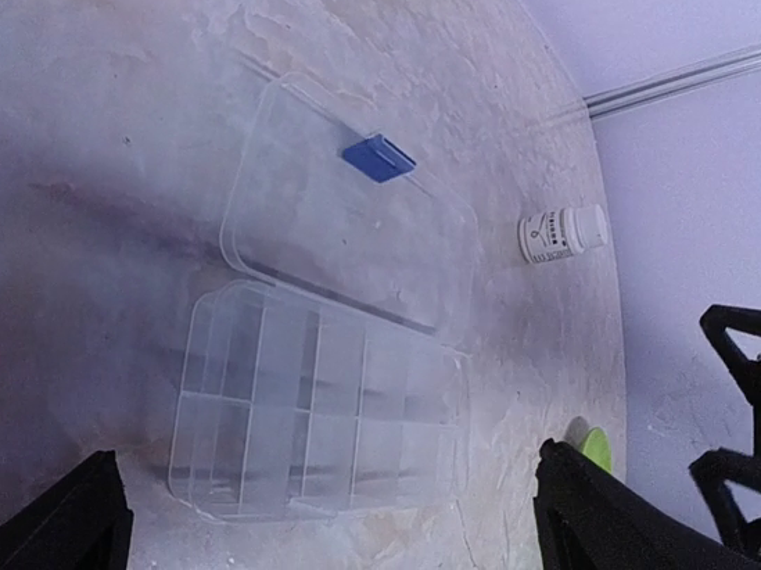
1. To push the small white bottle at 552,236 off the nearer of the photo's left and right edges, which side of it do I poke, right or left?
left
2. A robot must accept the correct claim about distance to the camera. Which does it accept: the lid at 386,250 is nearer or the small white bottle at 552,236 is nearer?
the lid is nearer
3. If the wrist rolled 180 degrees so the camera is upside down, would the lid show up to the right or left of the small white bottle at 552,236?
right
